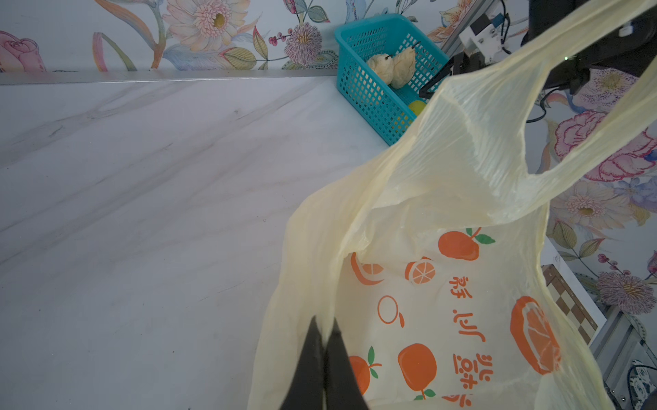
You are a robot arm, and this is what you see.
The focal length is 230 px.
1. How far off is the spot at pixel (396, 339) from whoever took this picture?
269 millimetres.
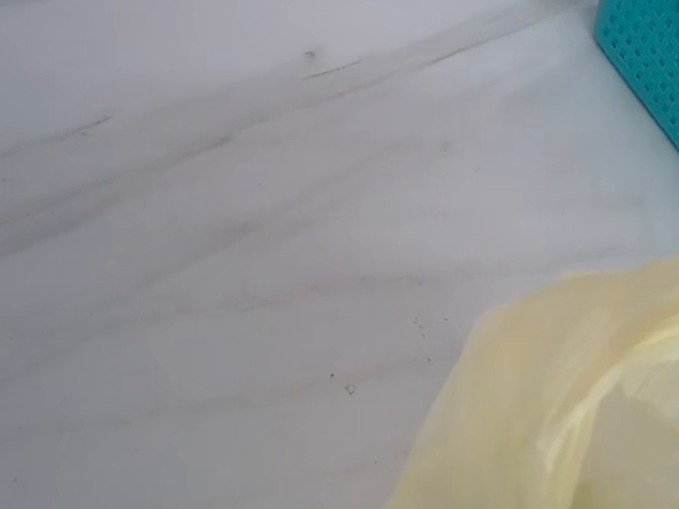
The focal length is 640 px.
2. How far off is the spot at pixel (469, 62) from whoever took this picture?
436 millimetres.
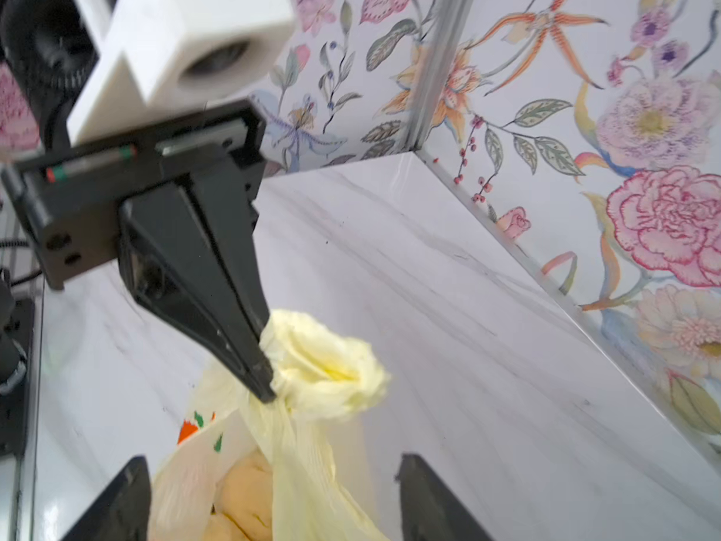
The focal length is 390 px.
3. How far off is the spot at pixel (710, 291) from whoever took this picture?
557 millimetres.
